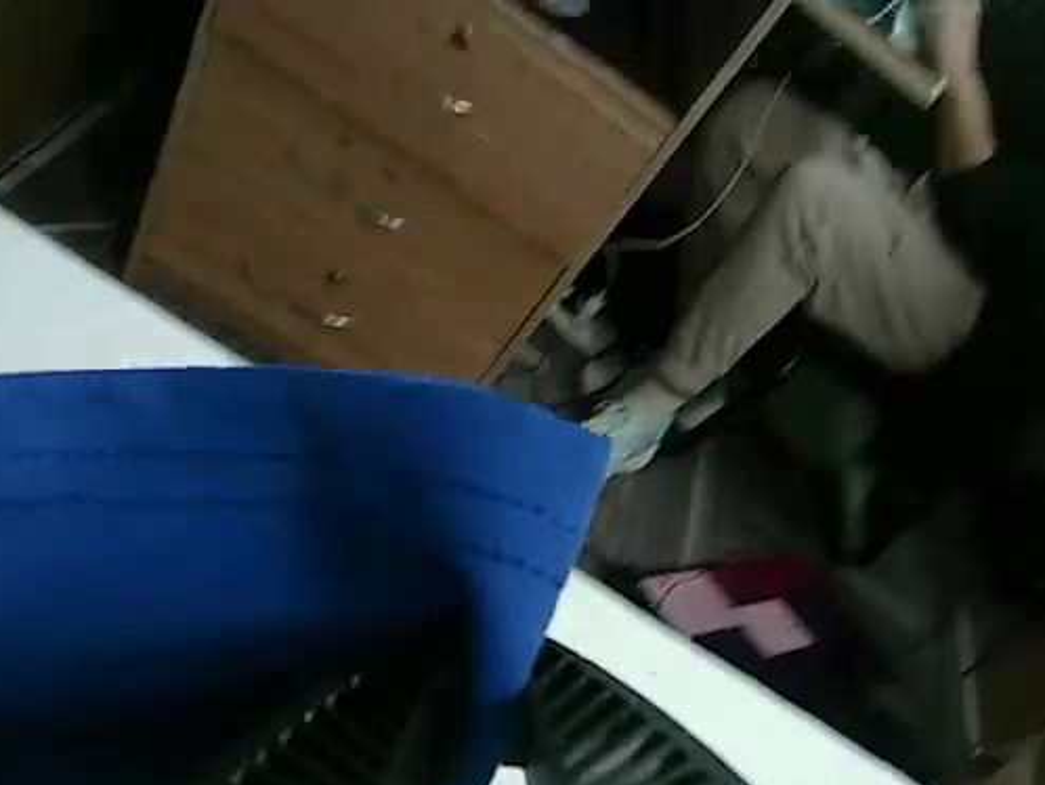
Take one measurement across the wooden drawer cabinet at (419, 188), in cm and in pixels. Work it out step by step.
Real span ≈ 60.8 cm
Endpoints: (175, 111), (599, 245)
Span in the image = √((599 − 175)² + (245 − 111)²) = 445 px
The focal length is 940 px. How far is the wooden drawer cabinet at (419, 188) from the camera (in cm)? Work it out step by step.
Depth = focal length × real span ÷ span in the image = 940 × 60.8 ÷ 445 = 128.4 cm
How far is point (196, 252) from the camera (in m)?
1.440
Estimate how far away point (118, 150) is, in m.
1.652
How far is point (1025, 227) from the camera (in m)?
1.595
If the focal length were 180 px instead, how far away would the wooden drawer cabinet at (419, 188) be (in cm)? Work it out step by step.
Depth = focal length × real span ÷ span in the image = 180 × 60.8 ÷ 445 = 24.6 cm
